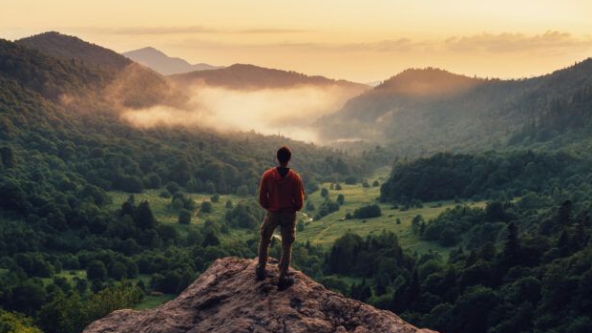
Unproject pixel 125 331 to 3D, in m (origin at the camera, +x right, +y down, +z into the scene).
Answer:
(-7.29, 7.06, 27.35)

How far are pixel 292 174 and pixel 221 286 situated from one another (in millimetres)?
5880

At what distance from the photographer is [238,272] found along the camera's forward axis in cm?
2830

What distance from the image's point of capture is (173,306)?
1054 inches

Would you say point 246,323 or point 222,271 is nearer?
point 246,323

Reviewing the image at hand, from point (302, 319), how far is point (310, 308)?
0.91m

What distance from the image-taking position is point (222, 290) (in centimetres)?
2700

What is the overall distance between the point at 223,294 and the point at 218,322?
1.92 m

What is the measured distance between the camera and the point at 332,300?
25.5 m

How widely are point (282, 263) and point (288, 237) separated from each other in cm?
124

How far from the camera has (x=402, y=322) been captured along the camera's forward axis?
2461 cm

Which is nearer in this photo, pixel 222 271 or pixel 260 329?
pixel 260 329

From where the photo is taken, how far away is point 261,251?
26.5m

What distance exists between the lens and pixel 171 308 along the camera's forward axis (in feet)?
87.3

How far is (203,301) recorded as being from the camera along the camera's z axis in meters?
26.4

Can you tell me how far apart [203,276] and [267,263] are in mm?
2948

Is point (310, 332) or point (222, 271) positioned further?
point (222, 271)

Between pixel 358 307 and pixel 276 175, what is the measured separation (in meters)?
6.21

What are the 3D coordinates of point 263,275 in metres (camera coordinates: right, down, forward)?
(-1.36, 4.50, 26.48)

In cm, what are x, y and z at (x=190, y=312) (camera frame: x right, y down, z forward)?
(-430, 596, 2612)

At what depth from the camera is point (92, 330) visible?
28.1 meters
